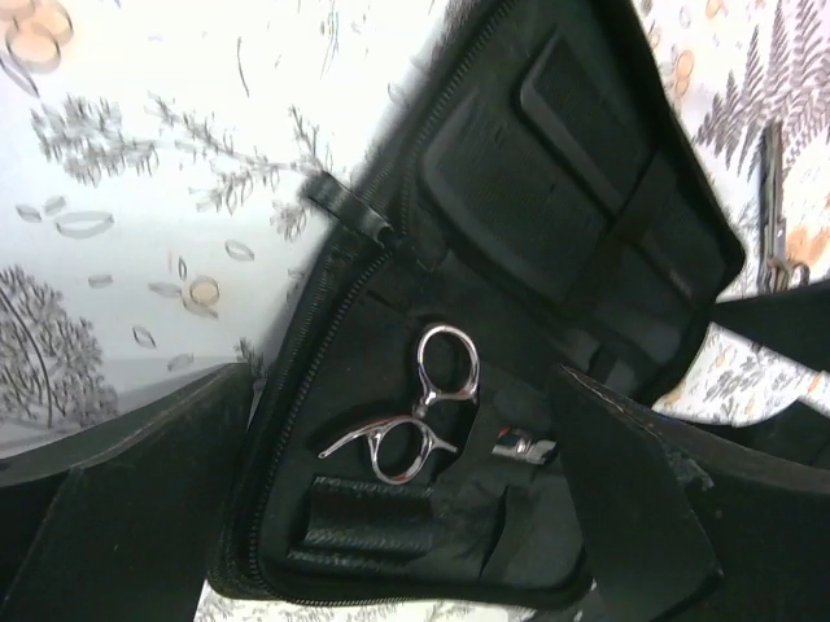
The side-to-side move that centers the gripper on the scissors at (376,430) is 8 mm left.
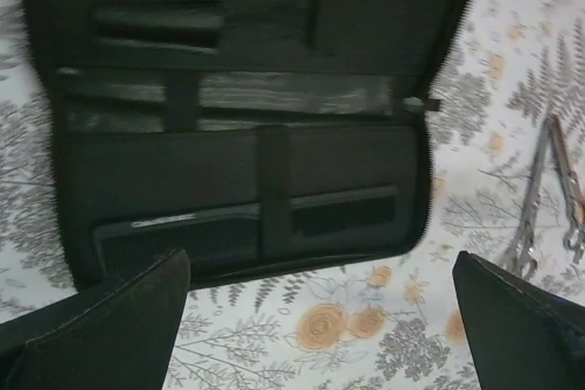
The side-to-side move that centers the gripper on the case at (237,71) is 45 mm left.
